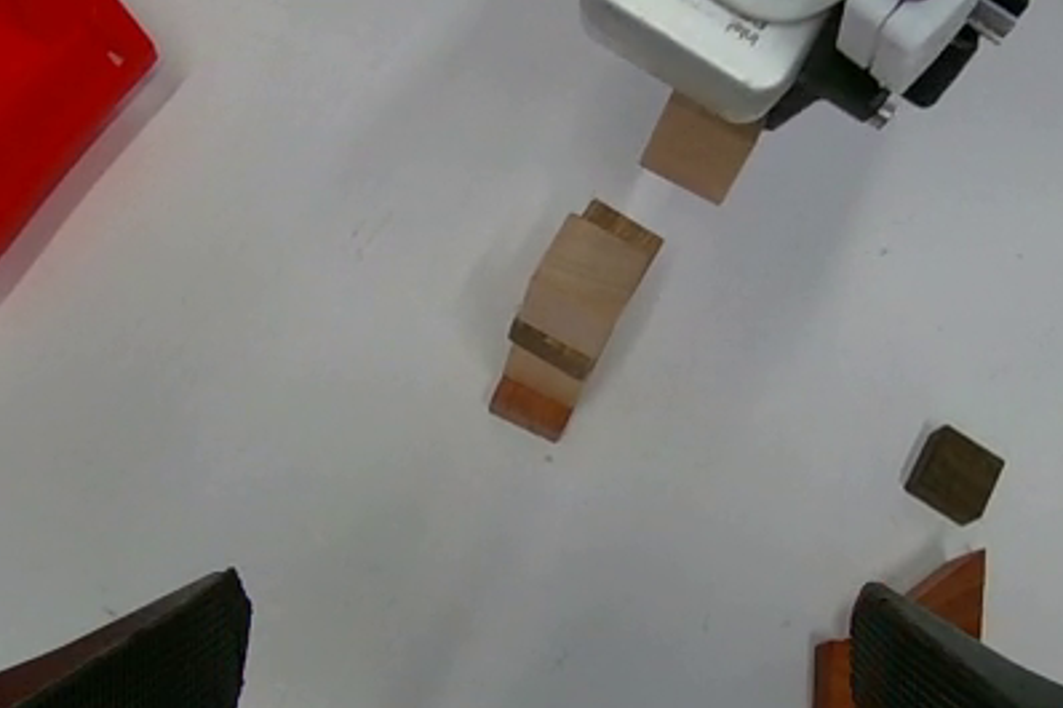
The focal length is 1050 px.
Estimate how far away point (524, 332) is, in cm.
35.8
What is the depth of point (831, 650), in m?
0.40
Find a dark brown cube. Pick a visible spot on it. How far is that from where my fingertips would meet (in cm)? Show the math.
Where the fingertips would meet: pixel (542, 598), depth ~ 14.9 cm
Dark brown cube: pixel (952, 479), depth ~ 42.4 cm
Forward = object depth - fingertip depth = 42.4 - 14.9 = 27.5 cm
Right of the fingertips ~ 15.5 cm
Down from the fingertips ~ -1.5 cm
Total distance = sqrt(forward**2 + right**2 + down**2) = sqrt(27.5**2 + 15.5**2 + (-1.5)**2) = 31.6 cm
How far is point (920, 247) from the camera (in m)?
0.47
